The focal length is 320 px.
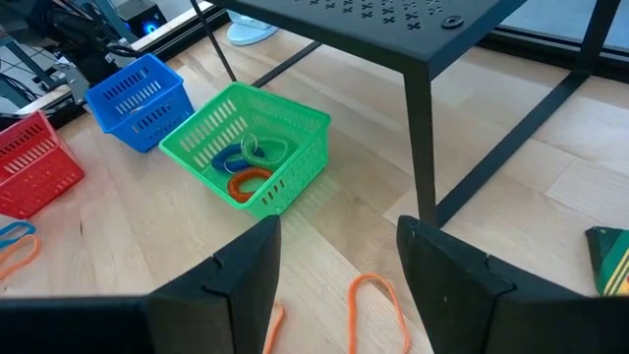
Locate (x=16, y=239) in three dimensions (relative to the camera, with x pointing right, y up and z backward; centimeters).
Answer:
(-36.2, -7.8, -38.6)

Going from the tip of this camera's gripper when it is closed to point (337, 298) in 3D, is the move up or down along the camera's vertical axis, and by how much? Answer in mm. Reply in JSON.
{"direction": "down", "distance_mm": 73}

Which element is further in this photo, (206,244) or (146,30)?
(146,30)

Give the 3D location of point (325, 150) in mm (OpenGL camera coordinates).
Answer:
(11, 23, -302)

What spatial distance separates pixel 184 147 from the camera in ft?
1.129

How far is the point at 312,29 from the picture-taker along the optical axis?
0.191 metres

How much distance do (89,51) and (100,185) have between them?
0.258 meters

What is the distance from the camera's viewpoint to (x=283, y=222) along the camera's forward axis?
29.4cm

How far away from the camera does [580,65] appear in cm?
29.8

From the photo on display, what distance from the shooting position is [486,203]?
0.251 metres

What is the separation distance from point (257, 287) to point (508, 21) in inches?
16.88

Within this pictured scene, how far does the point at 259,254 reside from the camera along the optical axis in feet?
0.246

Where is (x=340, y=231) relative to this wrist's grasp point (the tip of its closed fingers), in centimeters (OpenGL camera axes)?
(1.2, -2.9, -16.2)

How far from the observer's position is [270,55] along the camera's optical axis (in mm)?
500

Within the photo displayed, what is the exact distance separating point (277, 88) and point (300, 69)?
4.7cm

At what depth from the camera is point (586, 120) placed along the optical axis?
0.271 metres

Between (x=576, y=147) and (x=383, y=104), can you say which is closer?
(x=576, y=147)

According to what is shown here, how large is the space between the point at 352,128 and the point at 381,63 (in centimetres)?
18.7

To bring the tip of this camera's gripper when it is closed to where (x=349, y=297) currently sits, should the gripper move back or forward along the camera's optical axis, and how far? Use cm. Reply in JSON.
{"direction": "forward", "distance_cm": 12.2}

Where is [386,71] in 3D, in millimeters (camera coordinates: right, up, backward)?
(90, 128, -392)

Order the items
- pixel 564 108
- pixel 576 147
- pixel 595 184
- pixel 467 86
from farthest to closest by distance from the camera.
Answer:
pixel 467 86 → pixel 564 108 → pixel 576 147 → pixel 595 184

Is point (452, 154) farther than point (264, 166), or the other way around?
point (264, 166)

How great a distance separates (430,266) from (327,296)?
171 mm

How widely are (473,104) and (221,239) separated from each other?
0.281 m

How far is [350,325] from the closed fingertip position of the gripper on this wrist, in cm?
14.1

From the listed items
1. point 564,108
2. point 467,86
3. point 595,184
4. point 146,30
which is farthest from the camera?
point 146,30

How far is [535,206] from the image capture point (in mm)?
238
